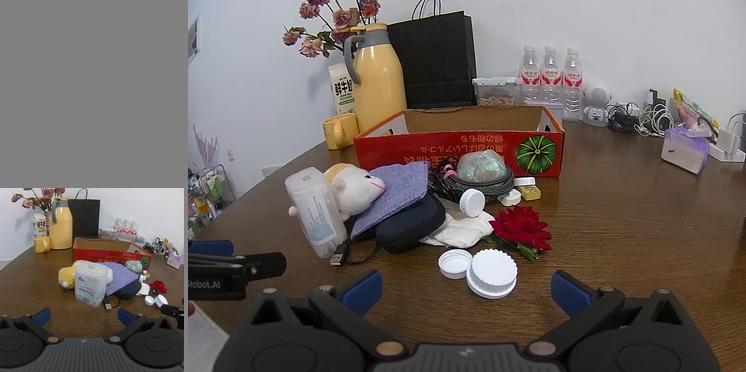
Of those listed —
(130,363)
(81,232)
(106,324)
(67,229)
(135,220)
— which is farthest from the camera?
(135,220)

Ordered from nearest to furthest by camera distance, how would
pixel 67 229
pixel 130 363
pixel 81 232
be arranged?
pixel 130 363, pixel 67 229, pixel 81 232

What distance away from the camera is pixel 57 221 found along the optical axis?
482 mm

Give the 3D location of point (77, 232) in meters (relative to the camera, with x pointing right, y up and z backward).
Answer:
(-0.095, 0.321, -0.664)

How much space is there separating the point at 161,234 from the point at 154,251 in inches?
8.75

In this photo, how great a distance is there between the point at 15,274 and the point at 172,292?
584 mm

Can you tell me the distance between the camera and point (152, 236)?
79.4 cm

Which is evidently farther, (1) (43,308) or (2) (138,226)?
(2) (138,226)

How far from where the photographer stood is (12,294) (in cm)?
23.0

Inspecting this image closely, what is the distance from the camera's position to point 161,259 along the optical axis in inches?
25.41

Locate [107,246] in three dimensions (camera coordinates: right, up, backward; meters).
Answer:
(0.092, 0.191, -0.587)

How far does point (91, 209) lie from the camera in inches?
22.86

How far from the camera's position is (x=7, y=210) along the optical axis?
55.5cm

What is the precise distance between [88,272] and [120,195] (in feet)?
2.644

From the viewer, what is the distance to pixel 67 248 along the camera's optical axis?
0.585m

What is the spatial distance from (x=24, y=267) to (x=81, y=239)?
1.091ft

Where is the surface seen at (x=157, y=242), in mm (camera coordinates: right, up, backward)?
(599, 341, -778)

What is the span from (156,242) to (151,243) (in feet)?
0.331

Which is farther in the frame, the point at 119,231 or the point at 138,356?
the point at 119,231

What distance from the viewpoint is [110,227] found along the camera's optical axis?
755 millimetres

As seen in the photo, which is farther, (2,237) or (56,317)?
(2,237)

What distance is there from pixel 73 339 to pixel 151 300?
0.257 meters

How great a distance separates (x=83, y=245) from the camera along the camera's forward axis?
22.39 inches
